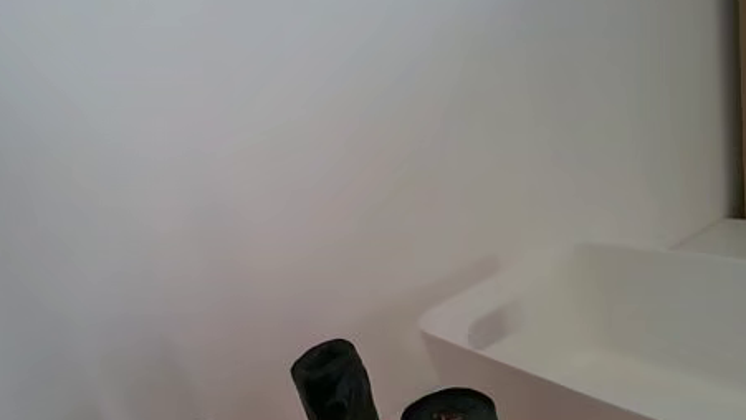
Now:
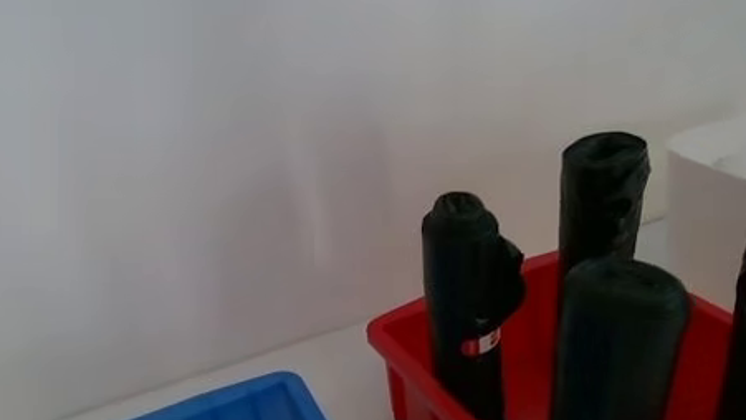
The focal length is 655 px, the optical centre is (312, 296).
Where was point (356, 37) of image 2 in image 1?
[130, 288]
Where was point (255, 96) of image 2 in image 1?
[47, 356]
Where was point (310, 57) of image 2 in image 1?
[91, 313]
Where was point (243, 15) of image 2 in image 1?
[22, 294]
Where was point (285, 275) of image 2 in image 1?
out of view
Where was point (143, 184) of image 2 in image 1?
out of view
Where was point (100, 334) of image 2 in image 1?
out of view
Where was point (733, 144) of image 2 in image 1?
[484, 306]
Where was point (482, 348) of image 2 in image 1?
out of view
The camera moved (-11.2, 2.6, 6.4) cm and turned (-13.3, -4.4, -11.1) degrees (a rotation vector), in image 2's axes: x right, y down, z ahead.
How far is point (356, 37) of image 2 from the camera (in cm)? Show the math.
Match in image 1: (130, 288)
Lens distortion: small
With the camera's turn undone = (130, 288) rotated by (13.3, 4.4, 11.1) degrees = (197, 104)
Disparity in x = 197 − 356 = -159 px
Pixels from centre = 197 − 312 = -115 px
Depth = (focal length × move right − pixels from centre × move ahead) / disparity = (655 × (-11.2) − (-115) × 6.4) / (-159) = (-7336 − (-736)) / (-159) = -6600 / (-159) = 41.5 cm
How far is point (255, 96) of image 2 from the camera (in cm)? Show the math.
Match in image 1: (47, 356)
Lens distortion: small
With the camera's turn undone = (47, 356) rotated by (13.3, 4.4, 11.1) degrees = (109, 158)
Disparity in x = 109 − 255 = -146 px
Pixels from centre = 109 − 312 = -203 px
Depth = (focal length × move right − pixels from centre × move ahead) / disparity = (655 × (-11.2) − (-203) × 6.4) / (-146) = (-7336 − (-1299.2)) / (-146) = -6036.8 / (-146) = 41.3 cm
